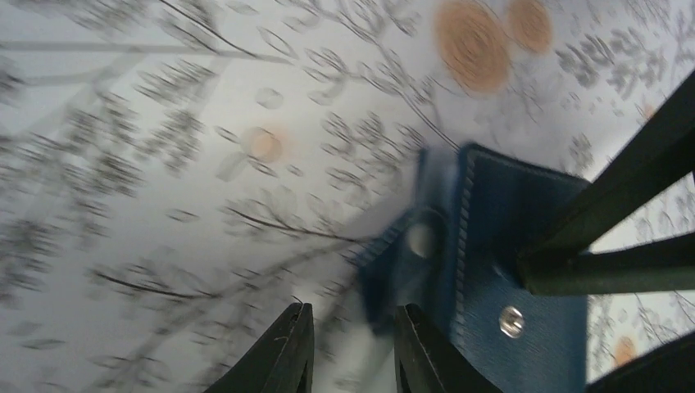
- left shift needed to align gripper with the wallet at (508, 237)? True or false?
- false
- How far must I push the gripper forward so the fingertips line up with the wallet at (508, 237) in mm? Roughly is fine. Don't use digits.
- forty-three millimetres
